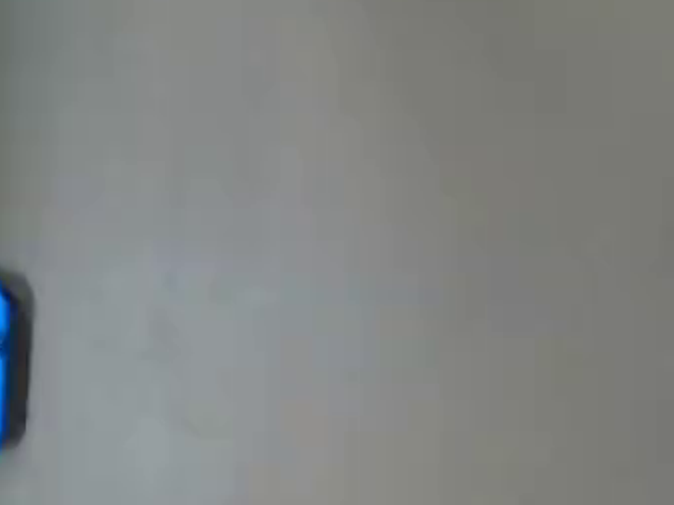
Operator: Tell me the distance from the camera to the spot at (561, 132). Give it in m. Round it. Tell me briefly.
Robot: Maybe 0.34 m.
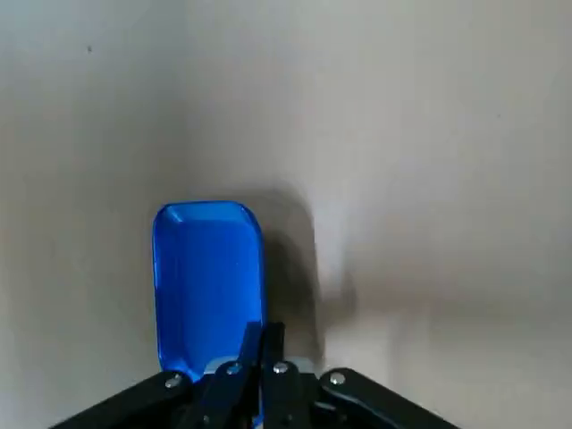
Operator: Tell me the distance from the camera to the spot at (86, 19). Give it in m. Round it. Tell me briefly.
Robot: Maybe 0.22 m.
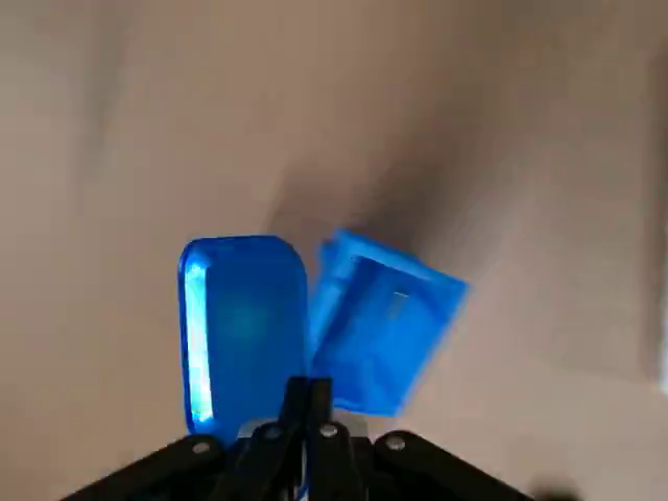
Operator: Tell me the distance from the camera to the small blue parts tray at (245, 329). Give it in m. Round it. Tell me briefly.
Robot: Maybe 0.17 m.
